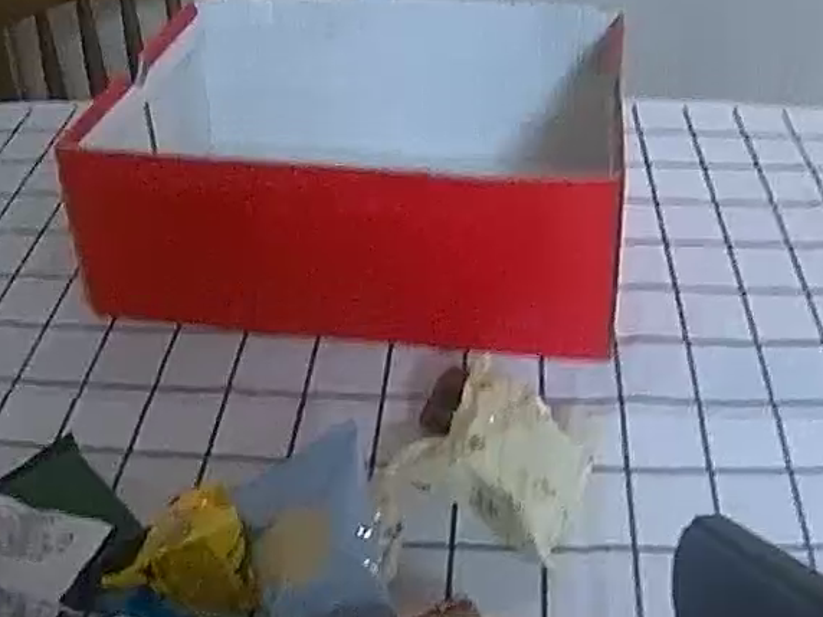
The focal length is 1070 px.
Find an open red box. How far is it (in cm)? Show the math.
Location: (343, 249)
Opposite edges: (55, 149), (625, 186)
Span in pixels = √((625 − 55)² + (186 − 149)²) = 571 px
Actual span ≈ 27.4 cm
Depth = focal length × actual span / span in pixels = 1070 × 27.4 / 571 = 51.3 cm
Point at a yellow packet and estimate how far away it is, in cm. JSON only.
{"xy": [202, 545], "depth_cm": 39.1}
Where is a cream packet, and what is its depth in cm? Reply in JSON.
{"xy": [502, 468], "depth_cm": 41.9}
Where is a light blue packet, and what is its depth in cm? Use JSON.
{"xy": [307, 554], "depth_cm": 37.8}
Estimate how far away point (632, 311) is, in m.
0.558
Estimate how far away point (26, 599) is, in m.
0.392
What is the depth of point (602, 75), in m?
0.648
